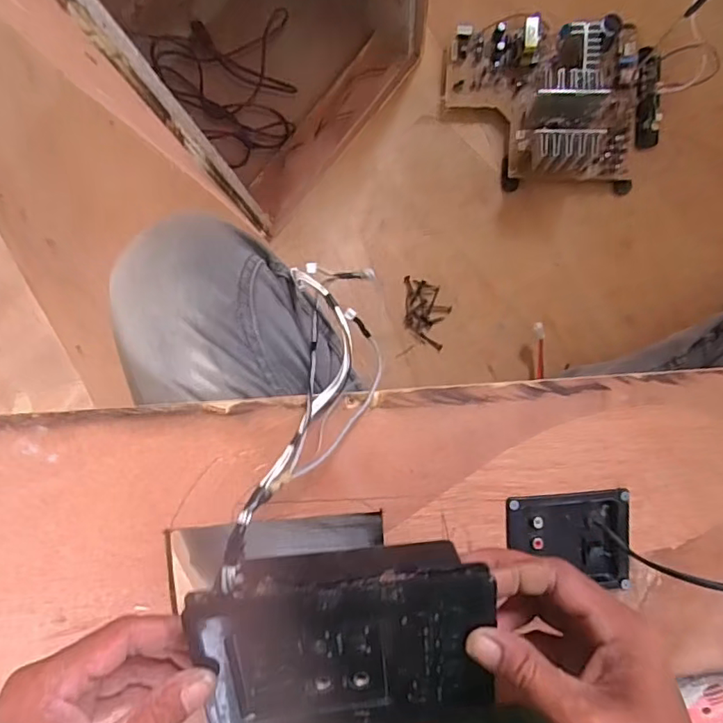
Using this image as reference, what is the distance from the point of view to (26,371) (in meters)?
0.63

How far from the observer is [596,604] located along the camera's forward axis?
29.0cm

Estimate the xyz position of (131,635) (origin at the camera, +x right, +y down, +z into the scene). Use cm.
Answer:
(-12.4, 14.8, 29.5)

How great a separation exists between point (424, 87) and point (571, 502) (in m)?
0.45

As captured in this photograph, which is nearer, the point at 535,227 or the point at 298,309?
the point at 298,309

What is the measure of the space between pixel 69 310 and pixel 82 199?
12.7cm

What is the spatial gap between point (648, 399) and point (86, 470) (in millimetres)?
399

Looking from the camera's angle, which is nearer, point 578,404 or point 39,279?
point 578,404

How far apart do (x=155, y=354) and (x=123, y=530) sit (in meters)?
0.12

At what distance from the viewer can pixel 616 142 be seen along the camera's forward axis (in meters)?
0.55

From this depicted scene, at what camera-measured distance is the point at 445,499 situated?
392mm

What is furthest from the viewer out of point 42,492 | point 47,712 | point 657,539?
point 657,539

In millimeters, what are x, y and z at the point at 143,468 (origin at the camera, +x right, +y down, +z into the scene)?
(-147, 72, 370)

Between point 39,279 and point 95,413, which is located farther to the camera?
point 39,279

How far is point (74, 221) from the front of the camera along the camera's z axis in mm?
627

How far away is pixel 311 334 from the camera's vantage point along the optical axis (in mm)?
418

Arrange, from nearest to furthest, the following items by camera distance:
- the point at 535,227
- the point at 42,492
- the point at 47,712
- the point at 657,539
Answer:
1. the point at 47,712
2. the point at 42,492
3. the point at 657,539
4. the point at 535,227

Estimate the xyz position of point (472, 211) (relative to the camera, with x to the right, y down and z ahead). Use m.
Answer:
(0.118, -0.159, 0.581)

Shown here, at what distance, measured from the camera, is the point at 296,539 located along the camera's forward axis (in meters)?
0.39

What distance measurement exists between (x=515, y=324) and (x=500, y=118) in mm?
220

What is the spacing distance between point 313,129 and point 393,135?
8.6 centimetres

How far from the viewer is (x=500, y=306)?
59.0cm

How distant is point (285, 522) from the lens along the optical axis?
38.8 cm
